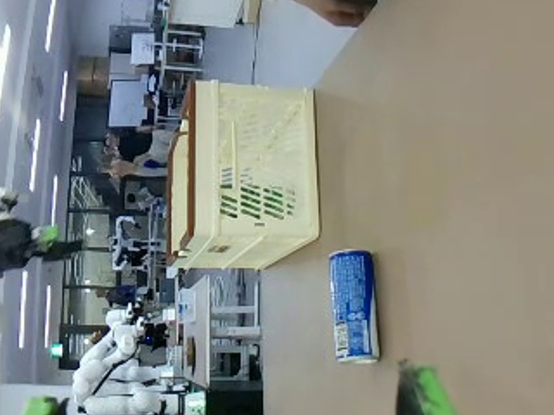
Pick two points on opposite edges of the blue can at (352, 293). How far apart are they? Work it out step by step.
Actual size ≈ 13.3 cm
Opposite edges: (350, 251), (356, 361)
Size in the image = √((356 − 350)² + (361 − 251)²) = 110 px
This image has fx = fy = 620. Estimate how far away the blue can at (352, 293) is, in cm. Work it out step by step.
Depth = focal length × actual size / size in the image = 620 × 13.3 / 110 = 75.0 cm
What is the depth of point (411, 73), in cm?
66.8
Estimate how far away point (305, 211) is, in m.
0.966
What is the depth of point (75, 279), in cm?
483.5
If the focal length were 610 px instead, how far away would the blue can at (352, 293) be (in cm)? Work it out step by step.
Depth = focal length × actual size / size in the image = 610 × 13.3 / 110 = 73.8 cm
